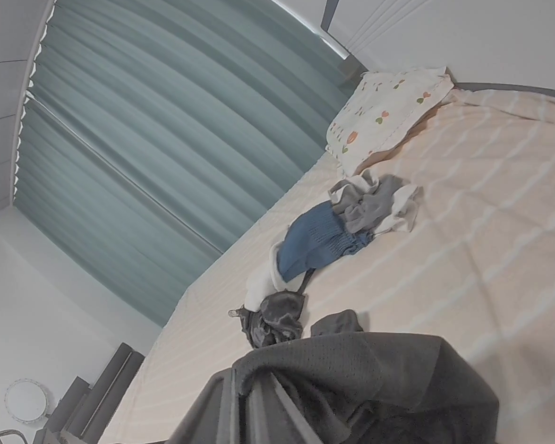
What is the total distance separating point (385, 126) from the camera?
0.666 m

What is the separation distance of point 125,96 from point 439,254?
2.107 m

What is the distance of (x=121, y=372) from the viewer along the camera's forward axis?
2093 millimetres

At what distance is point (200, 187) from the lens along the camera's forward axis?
187.1cm

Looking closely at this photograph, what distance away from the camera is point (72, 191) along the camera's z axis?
6.484ft

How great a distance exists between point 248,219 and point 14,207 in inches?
129.31

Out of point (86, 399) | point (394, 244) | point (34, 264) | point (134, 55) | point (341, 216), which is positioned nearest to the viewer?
point (394, 244)

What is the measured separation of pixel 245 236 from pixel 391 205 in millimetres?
1150

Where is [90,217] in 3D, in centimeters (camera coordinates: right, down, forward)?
(-194.9, -7.8, 211.4)

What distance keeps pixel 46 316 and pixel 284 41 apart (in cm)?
359.1

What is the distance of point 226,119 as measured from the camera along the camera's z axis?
162.2 centimetres

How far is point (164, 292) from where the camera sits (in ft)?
8.176

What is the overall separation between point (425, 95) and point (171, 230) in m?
2.053

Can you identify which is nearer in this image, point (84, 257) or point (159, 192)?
point (159, 192)

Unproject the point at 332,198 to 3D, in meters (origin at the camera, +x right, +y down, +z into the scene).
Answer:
(0.122, -0.052, 0.549)

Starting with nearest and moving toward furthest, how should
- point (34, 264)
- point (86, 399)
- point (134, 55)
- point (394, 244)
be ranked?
point (394, 244), point (134, 55), point (86, 399), point (34, 264)

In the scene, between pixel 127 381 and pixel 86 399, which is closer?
pixel 86 399

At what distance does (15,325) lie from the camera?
64.27 inches

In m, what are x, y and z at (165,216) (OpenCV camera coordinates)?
(-0.980, -0.059, 2.013)

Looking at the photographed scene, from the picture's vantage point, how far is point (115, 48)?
4.530 feet

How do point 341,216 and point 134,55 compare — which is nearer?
point 341,216

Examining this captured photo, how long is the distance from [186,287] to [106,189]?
1.292 metres

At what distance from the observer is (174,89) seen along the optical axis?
5.030 feet
